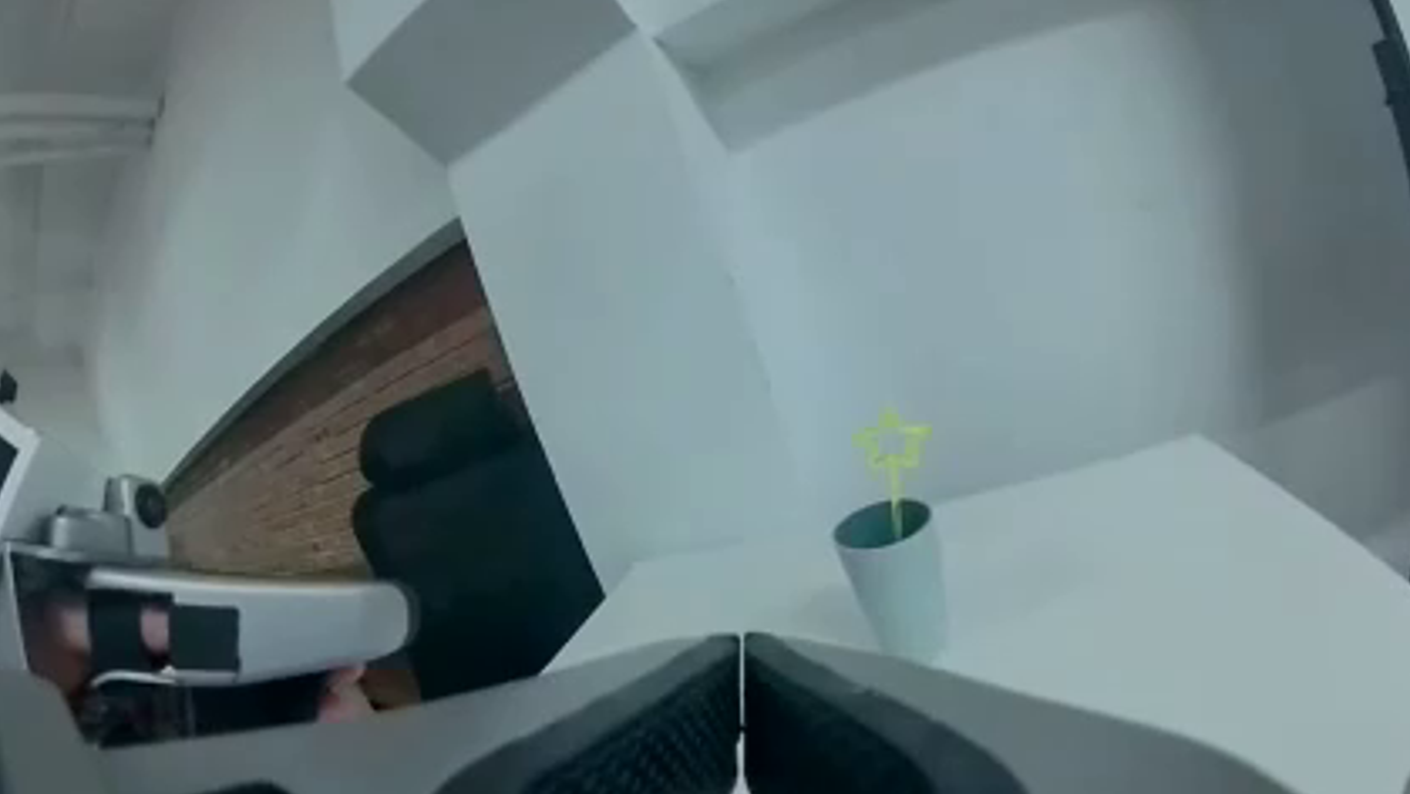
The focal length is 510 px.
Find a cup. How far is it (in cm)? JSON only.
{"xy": [896, 570], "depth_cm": 33.7}
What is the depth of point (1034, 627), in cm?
35.2
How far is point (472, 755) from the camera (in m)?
0.06
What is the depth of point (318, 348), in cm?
117.8
